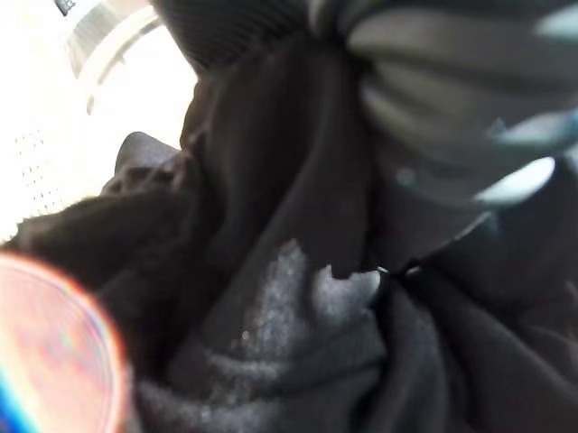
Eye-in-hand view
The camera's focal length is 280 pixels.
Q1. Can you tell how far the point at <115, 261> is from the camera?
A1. 8.4 centimetres

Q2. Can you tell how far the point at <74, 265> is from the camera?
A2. 8.2 centimetres

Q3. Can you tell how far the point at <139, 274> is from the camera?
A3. 8.3 centimetres

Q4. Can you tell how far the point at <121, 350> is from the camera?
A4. 7.7 centimetres

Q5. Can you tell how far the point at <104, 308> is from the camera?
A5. 7.9 centimetres

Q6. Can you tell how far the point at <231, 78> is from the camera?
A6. 8.3 centimetres

